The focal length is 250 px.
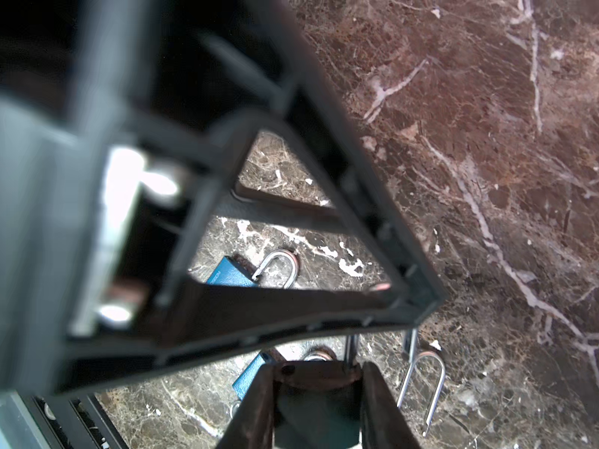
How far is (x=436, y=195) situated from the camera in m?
0.200

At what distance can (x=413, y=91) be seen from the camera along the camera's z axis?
0.702 feet

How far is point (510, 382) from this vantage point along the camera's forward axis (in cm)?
17.3

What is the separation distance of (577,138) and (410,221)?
0.139 meters

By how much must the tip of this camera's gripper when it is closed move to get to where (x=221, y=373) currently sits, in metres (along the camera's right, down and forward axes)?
(-0.072, 0.068, 0.127)

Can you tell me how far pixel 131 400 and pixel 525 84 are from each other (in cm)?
42.3

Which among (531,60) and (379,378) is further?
(531,60)

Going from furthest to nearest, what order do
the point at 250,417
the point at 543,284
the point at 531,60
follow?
the point at 531,60
the point at 543,284
the point at 250,417

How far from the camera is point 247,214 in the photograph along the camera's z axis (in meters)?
0.107

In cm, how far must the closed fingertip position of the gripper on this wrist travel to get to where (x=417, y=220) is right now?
15.3

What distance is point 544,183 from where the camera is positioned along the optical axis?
18.4cm

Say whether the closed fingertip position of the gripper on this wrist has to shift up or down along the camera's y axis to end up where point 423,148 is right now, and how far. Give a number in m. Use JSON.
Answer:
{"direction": "up", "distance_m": 0.113}

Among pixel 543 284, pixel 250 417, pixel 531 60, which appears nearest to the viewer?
pixel 250 417

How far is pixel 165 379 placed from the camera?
0.751ft

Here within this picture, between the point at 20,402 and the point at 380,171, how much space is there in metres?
0.392

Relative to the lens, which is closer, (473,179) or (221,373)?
(473,179)

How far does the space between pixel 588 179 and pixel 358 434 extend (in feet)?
0.803

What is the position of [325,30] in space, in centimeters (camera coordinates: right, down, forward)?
(2.5, -16.8, 23.7)

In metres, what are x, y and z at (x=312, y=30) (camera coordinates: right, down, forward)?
(0.013, -0.169, 0.240)

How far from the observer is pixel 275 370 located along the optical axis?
8.3 centimetres

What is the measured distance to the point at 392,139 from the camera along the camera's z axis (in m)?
0.213

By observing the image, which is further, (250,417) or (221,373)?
(221,373)

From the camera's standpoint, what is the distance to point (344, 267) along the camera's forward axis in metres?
0.208

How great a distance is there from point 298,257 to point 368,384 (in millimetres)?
146

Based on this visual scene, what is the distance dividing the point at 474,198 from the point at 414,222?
0.050m

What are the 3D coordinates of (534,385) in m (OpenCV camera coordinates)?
(0.173, 0.111, 0.170)

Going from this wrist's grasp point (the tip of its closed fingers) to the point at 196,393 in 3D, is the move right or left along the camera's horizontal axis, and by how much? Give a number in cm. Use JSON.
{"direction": "left", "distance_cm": 9.4}
